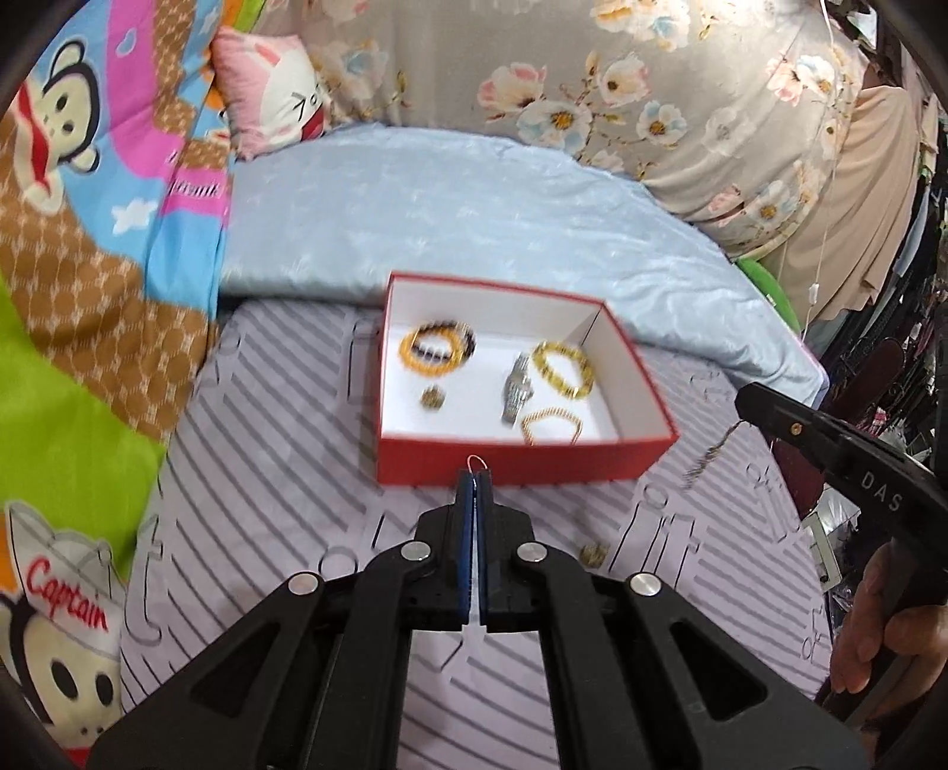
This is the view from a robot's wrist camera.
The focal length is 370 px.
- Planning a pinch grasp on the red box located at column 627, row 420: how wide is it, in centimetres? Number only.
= 24.4
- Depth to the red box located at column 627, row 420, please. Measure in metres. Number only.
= 0.324
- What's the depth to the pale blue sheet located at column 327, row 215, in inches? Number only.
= 16.7
